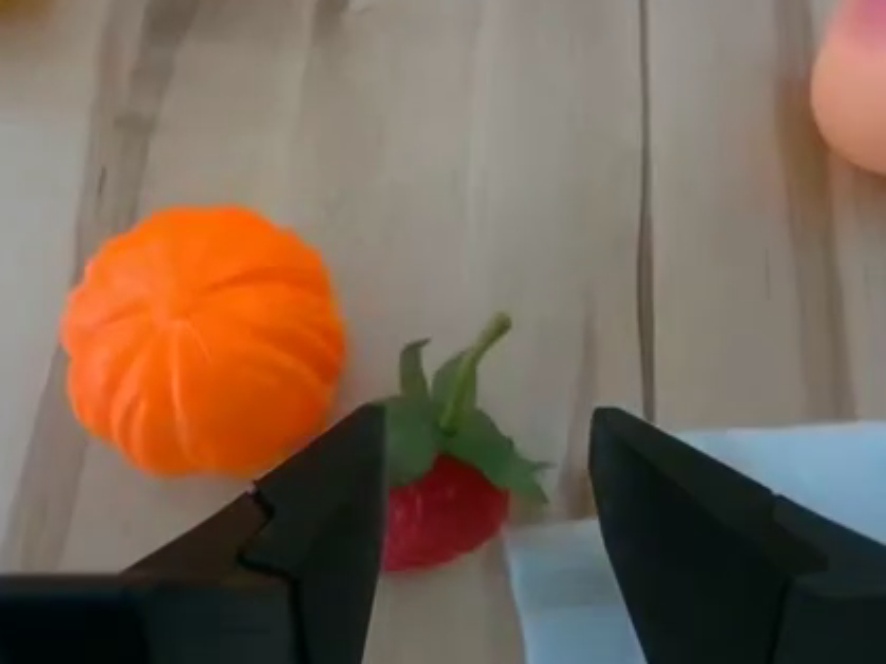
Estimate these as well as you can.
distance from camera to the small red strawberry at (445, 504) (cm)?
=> 12.8 centimeters
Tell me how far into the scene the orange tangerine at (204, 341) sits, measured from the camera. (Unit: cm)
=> 11.4 centimeters
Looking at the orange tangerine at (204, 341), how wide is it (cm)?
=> 5.0 centimeters
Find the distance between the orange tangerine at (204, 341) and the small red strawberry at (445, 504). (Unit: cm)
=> 5.3 centimeters
